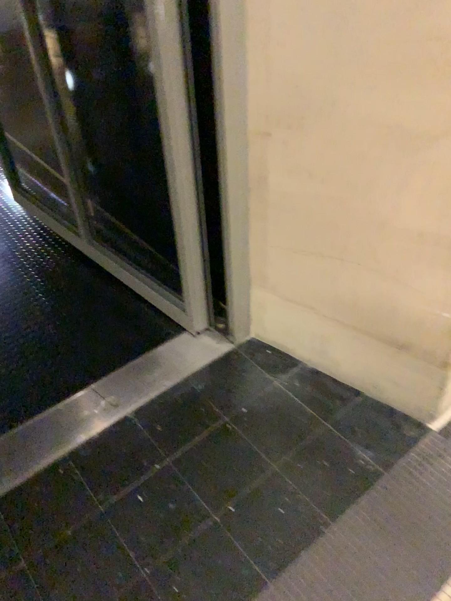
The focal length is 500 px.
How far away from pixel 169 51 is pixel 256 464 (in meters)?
1.04

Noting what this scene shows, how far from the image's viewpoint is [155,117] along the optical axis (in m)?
1.30

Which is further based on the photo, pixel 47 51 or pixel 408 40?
pixel 47 51

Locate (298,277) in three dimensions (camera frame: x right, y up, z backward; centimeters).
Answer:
(20, 5, -138)

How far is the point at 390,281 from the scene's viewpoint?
120 cm

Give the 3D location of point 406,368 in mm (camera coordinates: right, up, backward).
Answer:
(479, -196, -1314)

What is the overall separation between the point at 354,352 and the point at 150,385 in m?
0.62

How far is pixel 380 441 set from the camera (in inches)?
52.4

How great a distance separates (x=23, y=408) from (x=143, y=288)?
0.57 meters

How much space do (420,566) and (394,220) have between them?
2.49 ft

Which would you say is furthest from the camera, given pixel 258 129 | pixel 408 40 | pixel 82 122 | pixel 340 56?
pixel 82 122

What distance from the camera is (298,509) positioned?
3.94 feet

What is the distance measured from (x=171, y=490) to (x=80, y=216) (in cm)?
116

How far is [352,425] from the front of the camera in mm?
1378

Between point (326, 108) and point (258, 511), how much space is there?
3.08 ft

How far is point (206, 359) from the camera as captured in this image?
1.61 m

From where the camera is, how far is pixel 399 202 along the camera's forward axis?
1.06 metres

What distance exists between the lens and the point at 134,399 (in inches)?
58.7

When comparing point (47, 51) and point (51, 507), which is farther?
point (47, 51)

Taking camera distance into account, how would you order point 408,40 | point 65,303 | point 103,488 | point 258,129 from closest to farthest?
point 408,40, point 258,129, point 103,488, point 65,303

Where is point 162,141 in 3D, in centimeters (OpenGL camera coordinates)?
(-16, 40, -129)

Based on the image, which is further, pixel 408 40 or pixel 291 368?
pixel 291 368

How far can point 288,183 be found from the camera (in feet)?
4.03
